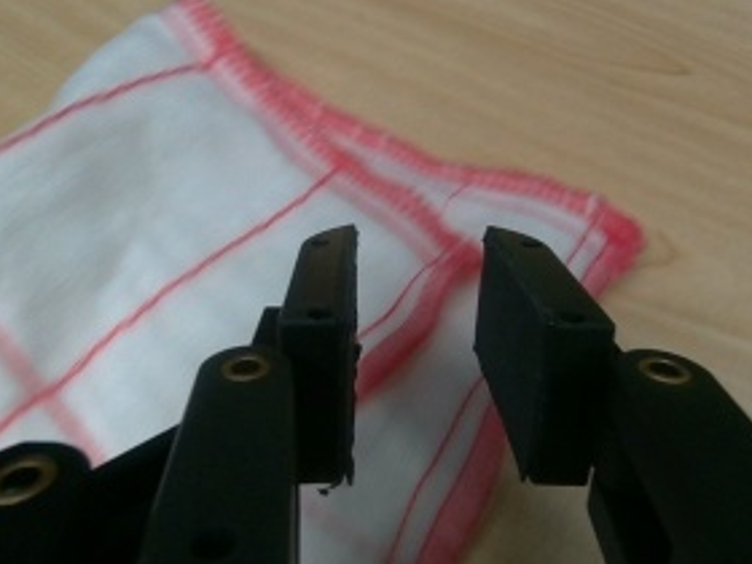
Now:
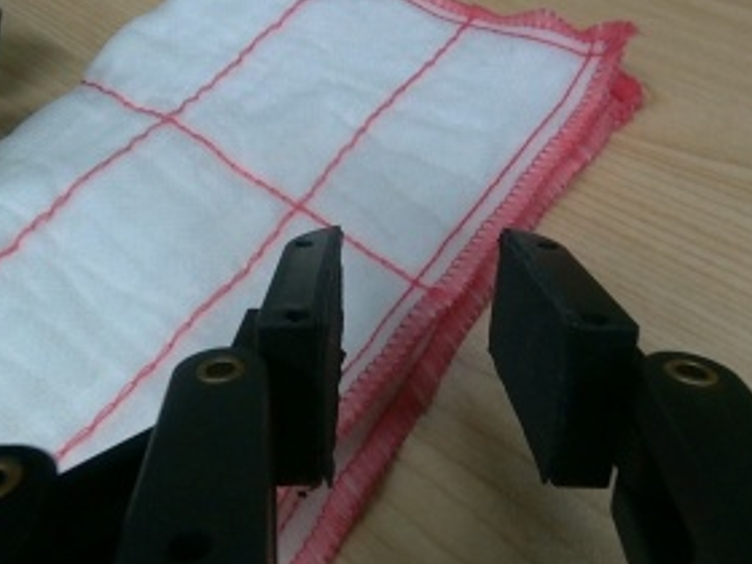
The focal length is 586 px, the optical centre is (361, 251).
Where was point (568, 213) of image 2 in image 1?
hidden
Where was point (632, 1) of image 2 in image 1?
[639, 123]
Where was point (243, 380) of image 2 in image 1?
on the gripper
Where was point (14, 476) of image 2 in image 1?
on the gripper
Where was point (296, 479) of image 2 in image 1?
on the gripper
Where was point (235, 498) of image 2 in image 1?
on the gripper
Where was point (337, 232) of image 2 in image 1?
on the gripper
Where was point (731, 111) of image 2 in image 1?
out of view
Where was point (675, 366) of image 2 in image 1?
on the gripper
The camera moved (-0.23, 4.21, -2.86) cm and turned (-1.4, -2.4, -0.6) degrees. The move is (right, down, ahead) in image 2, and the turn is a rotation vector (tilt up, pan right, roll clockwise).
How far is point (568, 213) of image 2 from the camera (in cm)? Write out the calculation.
In image 1: hidden, so can't triangulate
Depth by eye ≈ 15.2 cm
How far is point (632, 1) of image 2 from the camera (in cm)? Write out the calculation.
In image 1: (639, 123)
Lens distortion: small
Corrected for the turn = (639, 123) rotated by (1.4, 2.4, 0.6) degrees = (673, 108)
Parallax in y = 108 - 1 = 107 px
Pixels from centre = 108 - 251 = -143 px
Depth = (focal length · move down - pixels from centre · move ahead) / parallax = (586 · 4.21 - (-143) · (-2.86)) / 107 = (2467.06 - 408.98) / 107 = 2058.08 / 107 = 19.2 cm
